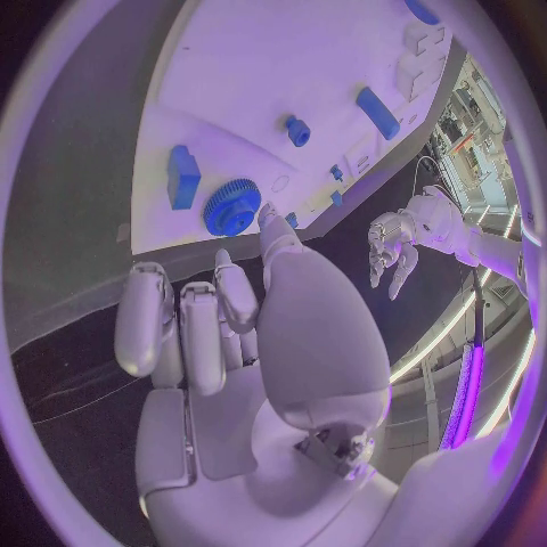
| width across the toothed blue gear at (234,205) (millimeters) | 56 |
